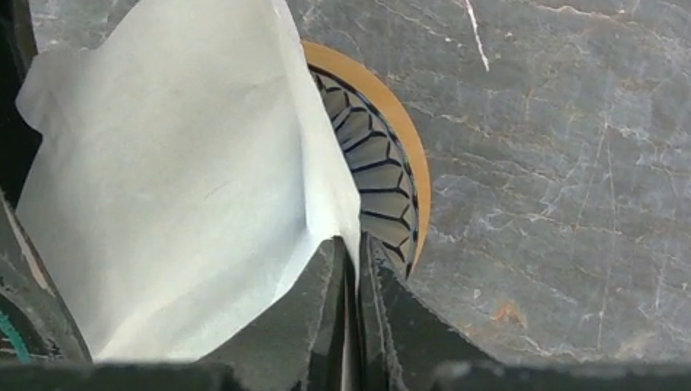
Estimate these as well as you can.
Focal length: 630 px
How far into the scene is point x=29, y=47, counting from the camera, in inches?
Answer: 5.0 inches
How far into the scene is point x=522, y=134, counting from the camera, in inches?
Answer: 13.6 inches
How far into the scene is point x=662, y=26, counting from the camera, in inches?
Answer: 13.9 inches
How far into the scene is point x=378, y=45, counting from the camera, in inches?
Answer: 13.3 inches
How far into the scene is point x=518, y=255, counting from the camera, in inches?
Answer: 13.6 inches
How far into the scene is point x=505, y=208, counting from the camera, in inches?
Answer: 13.5 inches
